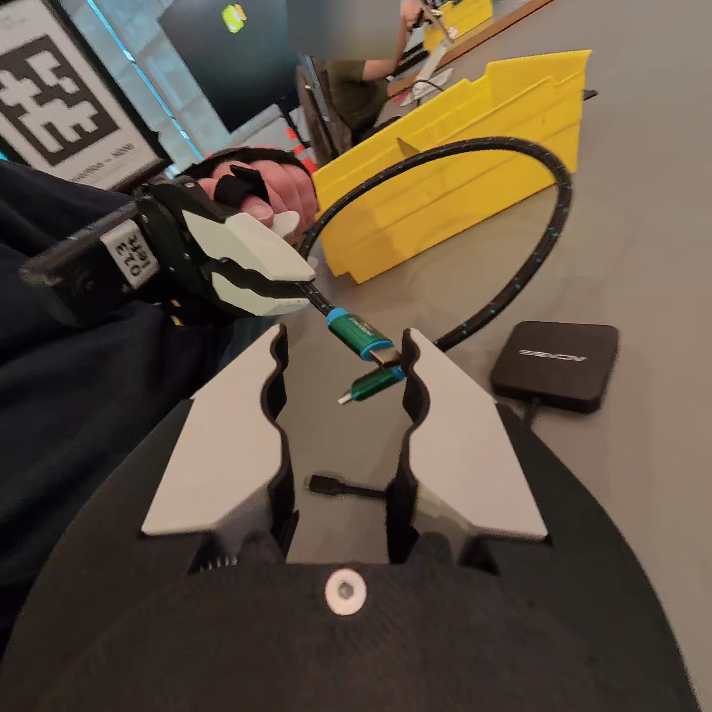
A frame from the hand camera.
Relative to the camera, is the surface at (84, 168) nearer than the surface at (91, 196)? no
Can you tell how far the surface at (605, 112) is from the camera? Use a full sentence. The surface at (605, 112) sits 444 mm from the camera.
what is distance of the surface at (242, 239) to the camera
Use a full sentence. The surface at (242, 239) is at a depth of 180 mm.
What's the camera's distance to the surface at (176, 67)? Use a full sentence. The surface at (176, 67) is at a depth of 4041 mm.
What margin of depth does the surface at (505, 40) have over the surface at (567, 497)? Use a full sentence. Behind the surface at (567, 497), at a greater camera distance, sits the surface at (505, 40), by 1089 mm.
